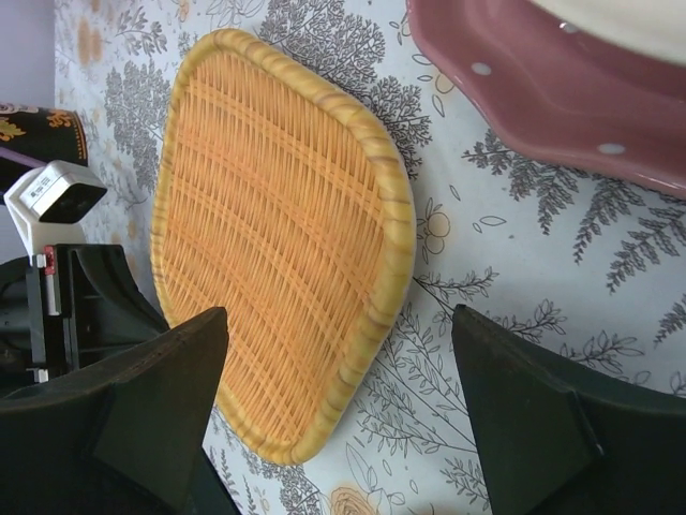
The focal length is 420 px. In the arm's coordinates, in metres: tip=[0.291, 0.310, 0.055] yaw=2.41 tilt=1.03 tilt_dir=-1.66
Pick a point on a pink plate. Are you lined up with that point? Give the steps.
Pink plate: pixel (570, 99)
Where the gripper would land if lowered straight down: (368, 309)
Offset right in the picture ≈ 0.065 m
Offset up in the picture ≈ 0.067 m
Picture right, in the arm's axes = (cos(yaw), sin(yaw)) = (cos(2.41), sin(2.41)) = (-0.744, 0.668)
Picture up, in the arm's axes = (-sin(yaw), cos(yaw)) = (-0.668, -0.744)
Move = offset right × picture right + offset up × picture up = 0.065 × (-0.744, 0.668) + 0.067 × (-0.668, -0.744) = (-0.093, -0.006) m
Goal = tip + move = (0.291, 0.310) + (-0.093, -0.006) = (0.198, 0.304) m
Distance to move = √((-0.093)² + (-0.006)²) = 0.093 m
Lined up (within 0.02 m)? 0.093 ≥ 0.02, so no
